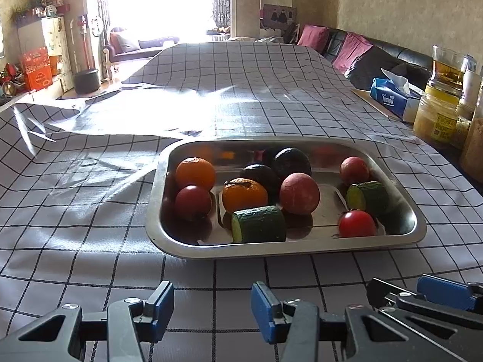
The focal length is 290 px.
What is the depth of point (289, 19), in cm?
331.1
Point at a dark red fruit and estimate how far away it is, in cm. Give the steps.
Pixel: (193, 202)
Edge pixels: (177, 195), (210, 212)
Apparent size = √((210 − 177)² + (212 − 195)²) = 37 px
True size ≈ 3.3 cm
Depth = focal length × true size / apparent size = 290 × 3.3 / 37 = 25.9 cm
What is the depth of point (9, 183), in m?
0.318
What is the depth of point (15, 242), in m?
0.243
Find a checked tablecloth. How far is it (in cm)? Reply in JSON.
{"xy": [58, 209], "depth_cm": 28.1}
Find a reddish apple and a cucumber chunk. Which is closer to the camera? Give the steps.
Reddish apple: at (299, 193), depth ≈ 24.8 cm
Cucumber chunk: at (260, 225), depth ≈ 21.1 cm
Compare the depths: 21.1 < 24.8
Answer: cucumber chunk
